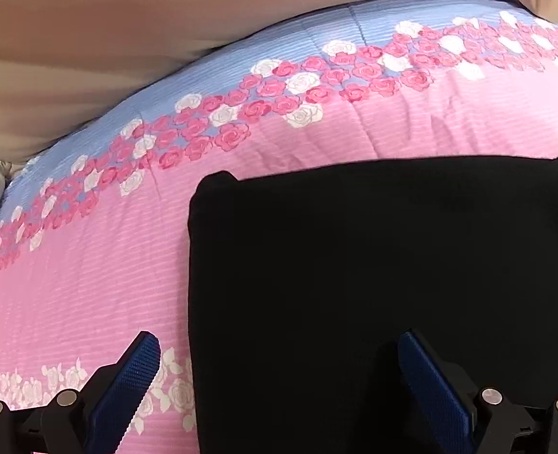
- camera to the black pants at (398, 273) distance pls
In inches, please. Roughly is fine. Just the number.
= 6
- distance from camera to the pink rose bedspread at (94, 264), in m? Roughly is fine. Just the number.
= 0.26
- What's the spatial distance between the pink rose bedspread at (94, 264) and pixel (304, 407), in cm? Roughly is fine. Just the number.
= 24
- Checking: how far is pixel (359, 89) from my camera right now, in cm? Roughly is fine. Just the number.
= 26
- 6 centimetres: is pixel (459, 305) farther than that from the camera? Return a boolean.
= true
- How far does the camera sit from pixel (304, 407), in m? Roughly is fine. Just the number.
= 0.13
